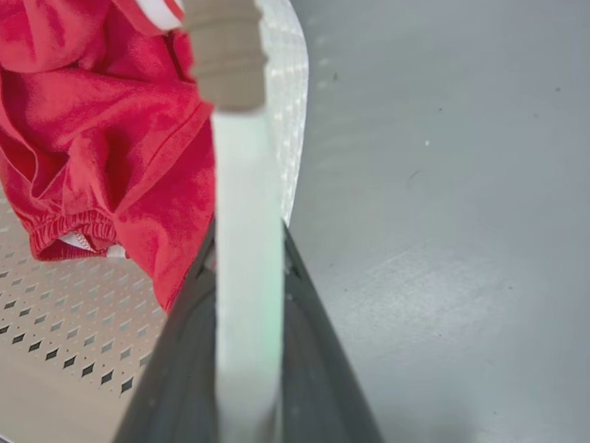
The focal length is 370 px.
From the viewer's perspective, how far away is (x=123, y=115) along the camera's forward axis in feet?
0.571

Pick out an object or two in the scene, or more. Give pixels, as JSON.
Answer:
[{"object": "handle", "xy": [245, 177]}]

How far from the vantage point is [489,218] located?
8.47 inches

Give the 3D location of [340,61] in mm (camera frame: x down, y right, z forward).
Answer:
(-88, 25, 203)

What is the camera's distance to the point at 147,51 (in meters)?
0.169

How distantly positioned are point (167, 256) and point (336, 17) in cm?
15.4

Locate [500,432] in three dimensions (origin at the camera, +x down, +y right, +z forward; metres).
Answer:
(0.136, 0.132, 0.261)

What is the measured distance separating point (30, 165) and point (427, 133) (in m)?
0.223

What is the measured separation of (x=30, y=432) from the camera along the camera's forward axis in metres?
0.155

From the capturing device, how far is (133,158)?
18.1cm

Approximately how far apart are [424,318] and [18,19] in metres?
0.281

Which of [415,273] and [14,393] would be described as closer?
[14,393]

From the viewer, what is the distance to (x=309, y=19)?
19.8cm

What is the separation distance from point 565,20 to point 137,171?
0.214 meters

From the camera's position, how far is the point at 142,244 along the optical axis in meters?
0.180

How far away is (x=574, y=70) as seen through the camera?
183 mm

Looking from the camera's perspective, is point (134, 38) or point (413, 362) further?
point (413, 362)
